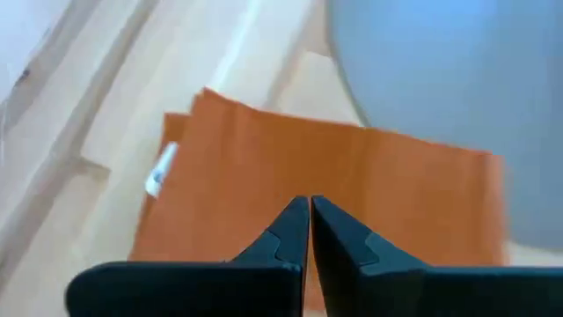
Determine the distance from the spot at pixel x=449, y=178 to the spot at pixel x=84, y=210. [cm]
about 23.7 cm
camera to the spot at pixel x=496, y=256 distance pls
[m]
about 0.174 m
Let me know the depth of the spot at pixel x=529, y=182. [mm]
about 206 mm
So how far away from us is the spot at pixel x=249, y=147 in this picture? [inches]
about 7.2 in
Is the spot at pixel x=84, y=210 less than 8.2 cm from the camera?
nope
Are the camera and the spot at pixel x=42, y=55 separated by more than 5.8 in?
yep
